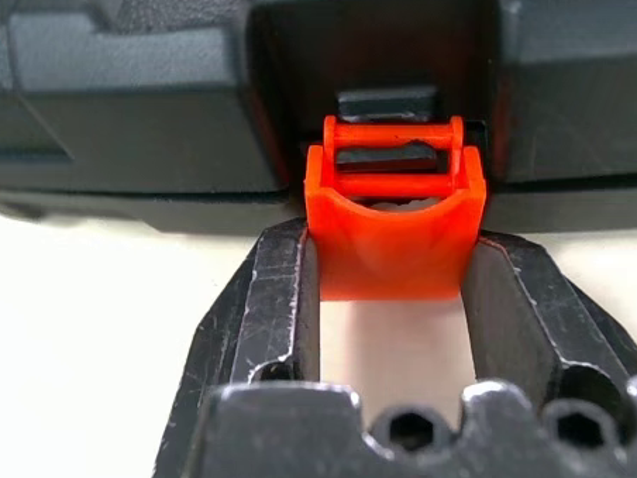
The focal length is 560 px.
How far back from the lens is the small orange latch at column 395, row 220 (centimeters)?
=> It's 8.4 cm away.
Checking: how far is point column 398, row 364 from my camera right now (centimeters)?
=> That's 10.9 cm.
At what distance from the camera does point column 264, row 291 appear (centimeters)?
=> Depth: 7.5 cm.
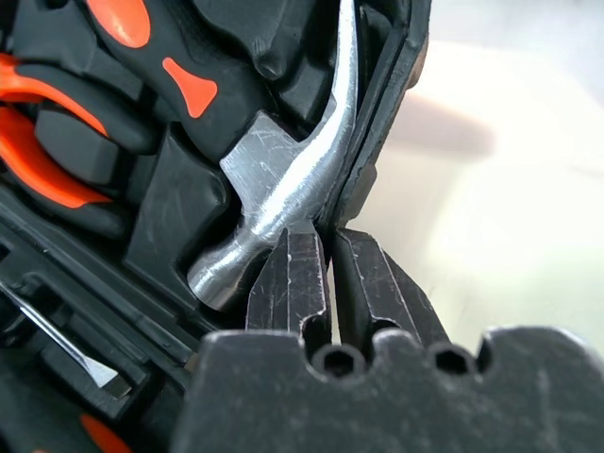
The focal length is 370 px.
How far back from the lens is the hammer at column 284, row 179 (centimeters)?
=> It's 9.7 cm away.
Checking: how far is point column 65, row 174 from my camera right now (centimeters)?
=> That's 13.4 cm.
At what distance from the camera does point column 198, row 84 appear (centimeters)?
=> Depth: 11.0 cm.
